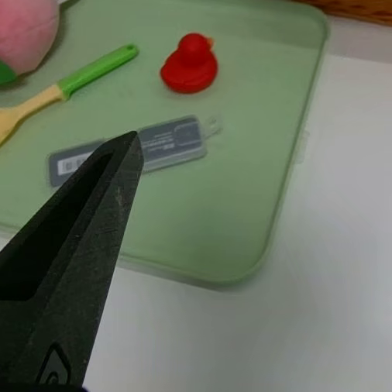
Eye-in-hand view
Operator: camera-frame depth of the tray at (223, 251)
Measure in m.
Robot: Somewhere near 0.372 m.
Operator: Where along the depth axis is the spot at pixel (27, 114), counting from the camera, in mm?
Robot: Maybe 453 mm.
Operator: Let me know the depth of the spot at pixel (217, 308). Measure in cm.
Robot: Roughly 35.7 cm from the viewpoint.
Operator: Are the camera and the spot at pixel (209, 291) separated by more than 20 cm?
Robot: yes
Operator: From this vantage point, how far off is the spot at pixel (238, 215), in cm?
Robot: It's 38.1 cm away.
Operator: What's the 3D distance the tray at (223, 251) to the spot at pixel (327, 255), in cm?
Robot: The distance is about 7.6 cm.
